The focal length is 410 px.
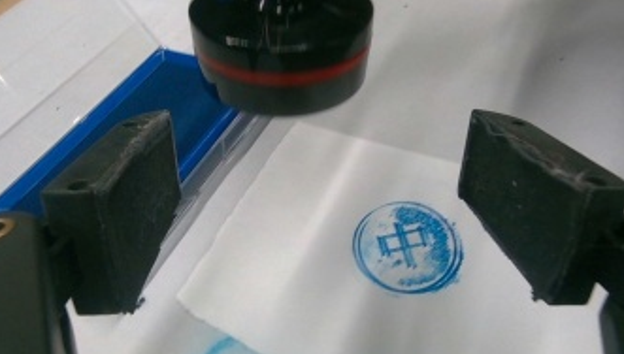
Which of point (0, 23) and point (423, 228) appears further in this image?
point (0, 23)

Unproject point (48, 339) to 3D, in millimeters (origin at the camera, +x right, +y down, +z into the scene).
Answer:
(-31, 19, 47)

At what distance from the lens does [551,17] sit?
0.230 m

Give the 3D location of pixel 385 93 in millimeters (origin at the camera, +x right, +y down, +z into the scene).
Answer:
(38, -44, 216)

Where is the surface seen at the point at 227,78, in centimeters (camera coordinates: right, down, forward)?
(-2.5, -2.9, 11.6)

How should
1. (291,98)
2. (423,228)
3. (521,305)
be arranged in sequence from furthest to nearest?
(423,228), (521,305), (291,98)

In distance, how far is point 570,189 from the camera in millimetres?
73

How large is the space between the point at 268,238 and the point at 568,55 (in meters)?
0.177

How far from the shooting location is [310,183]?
0.188 metres

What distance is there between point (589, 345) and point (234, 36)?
0.143 meters

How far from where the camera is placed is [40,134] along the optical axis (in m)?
0.247

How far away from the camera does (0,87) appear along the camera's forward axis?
29.2 cm

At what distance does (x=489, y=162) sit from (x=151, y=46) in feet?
0.864

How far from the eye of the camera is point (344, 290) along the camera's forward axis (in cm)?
15.5

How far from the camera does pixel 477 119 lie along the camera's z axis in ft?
0.324

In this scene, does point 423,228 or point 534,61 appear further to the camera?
point 534,61

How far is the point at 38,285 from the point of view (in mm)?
55

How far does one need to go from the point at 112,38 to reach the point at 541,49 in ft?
0.956

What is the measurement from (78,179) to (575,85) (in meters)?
0.214

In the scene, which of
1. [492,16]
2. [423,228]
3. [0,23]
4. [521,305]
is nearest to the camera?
[521,305]

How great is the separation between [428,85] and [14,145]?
24.8cm

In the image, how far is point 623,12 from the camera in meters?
0.222

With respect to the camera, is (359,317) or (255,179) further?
(255,179)
